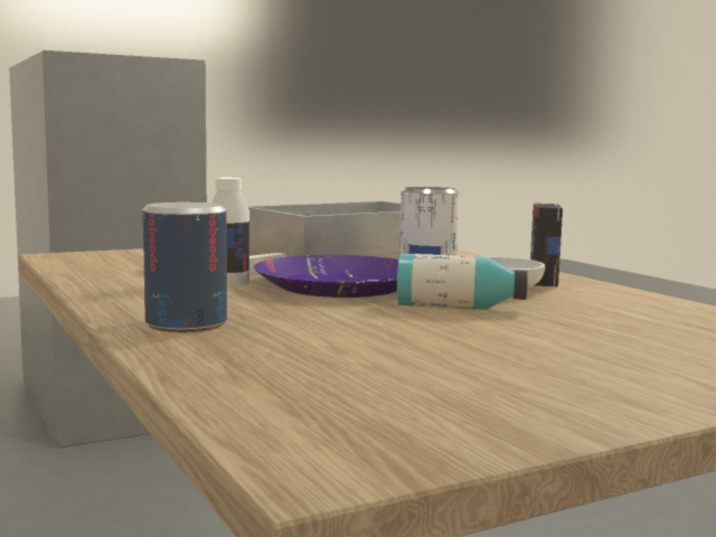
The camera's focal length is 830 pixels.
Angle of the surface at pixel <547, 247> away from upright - 0 degrees
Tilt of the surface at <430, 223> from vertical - 0 degrees
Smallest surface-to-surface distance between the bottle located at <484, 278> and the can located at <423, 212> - 15.5 centimeters
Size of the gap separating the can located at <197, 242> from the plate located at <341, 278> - 11.5 centimeters
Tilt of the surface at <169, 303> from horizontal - 90 degrees
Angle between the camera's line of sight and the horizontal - 9 degrees
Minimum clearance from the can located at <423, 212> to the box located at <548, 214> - 9.4 centimeters
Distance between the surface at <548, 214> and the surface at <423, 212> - 15.4 centimeters
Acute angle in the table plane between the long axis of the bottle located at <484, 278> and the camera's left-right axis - 9 degrees
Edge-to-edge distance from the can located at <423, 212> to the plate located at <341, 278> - 1.8 centimeters
